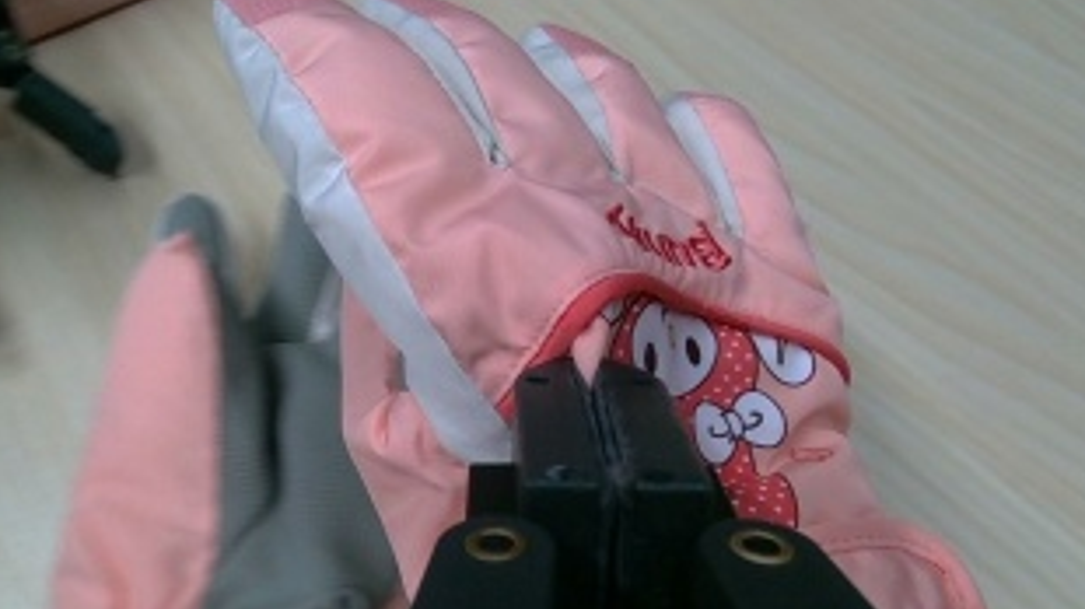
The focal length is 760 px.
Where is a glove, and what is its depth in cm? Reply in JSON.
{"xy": [551, 215], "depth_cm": 11.9}
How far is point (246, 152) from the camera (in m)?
0.294
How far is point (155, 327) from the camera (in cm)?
21.8
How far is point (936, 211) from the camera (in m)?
0.259
